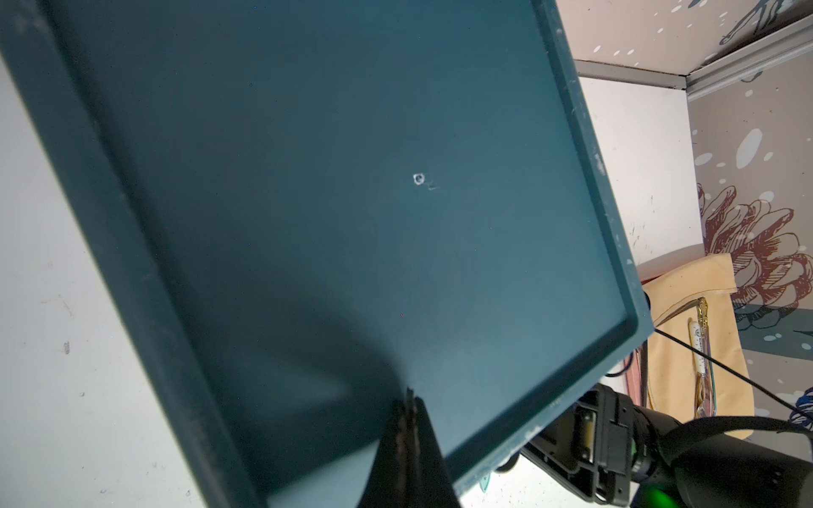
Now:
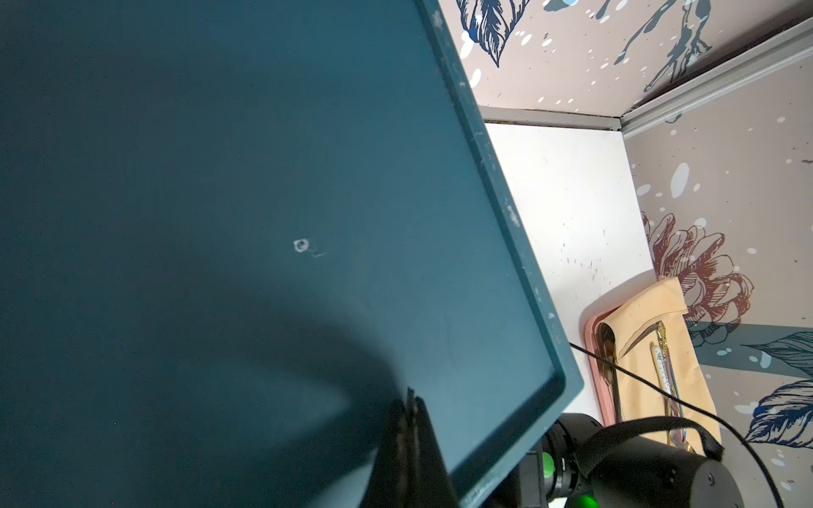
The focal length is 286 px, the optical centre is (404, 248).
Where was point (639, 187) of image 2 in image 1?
[698, 156]
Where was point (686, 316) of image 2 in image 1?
[734, 297]
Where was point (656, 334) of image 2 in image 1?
[696, 310]
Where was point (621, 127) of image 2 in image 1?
[687, 87]
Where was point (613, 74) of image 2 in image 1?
[685, 20]
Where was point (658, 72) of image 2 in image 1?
[741, 19]
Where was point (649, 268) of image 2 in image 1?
[698, 243]
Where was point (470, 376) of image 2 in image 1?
[516, 246]
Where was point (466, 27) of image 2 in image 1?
out of view
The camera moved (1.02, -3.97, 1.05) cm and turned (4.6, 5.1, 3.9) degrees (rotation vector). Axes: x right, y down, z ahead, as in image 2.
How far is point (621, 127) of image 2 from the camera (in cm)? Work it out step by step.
Match in image 1: (687, 87)
Lens distortion: small, but non-square pixels can throw off triangulation
Depth ≈ 65.8 cm
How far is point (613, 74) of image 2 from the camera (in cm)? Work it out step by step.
Match in image 1: (685, 20)
Lens distortion: small, but non-square pixels can throw off triangulation
Depth ≈ 50.7 cm
